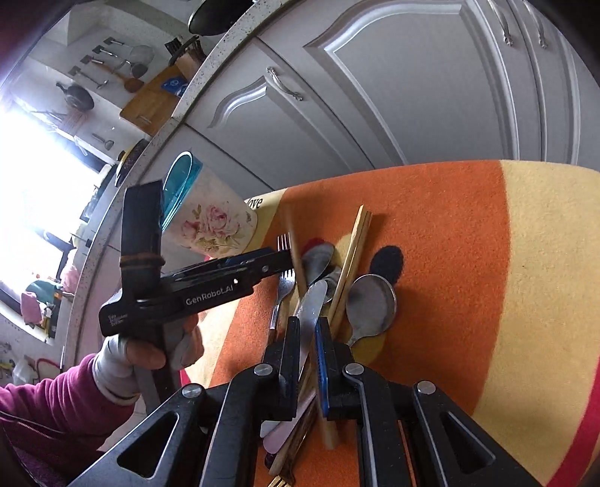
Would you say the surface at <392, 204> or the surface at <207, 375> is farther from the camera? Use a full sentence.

Between the surface at <392, 204> and the surface at <207, 375>, the greater distance from the camera belongs to the surface at <207, 375>.

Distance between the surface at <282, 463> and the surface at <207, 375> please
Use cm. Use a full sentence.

The real-world distance between the surface at <282, 463> and the surface at <207, 375> is approximately 16 cm.

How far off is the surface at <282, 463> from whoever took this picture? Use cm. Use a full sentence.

The camera sees the surface at <282, 463> at a depth of 13 cm.

